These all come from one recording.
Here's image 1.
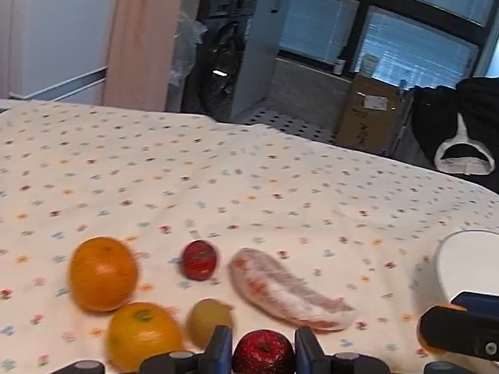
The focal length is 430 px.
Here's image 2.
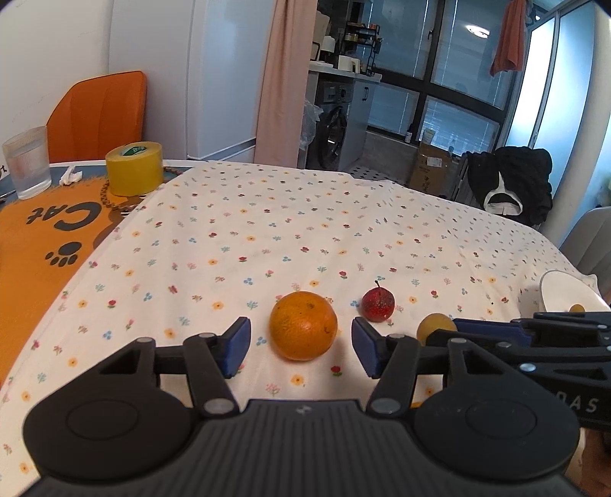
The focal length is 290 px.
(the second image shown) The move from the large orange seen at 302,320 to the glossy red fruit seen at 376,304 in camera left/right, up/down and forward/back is 2.1 inches right, 0.0 inches up and 1.7 inches forward.
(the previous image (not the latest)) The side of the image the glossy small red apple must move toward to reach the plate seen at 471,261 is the right.
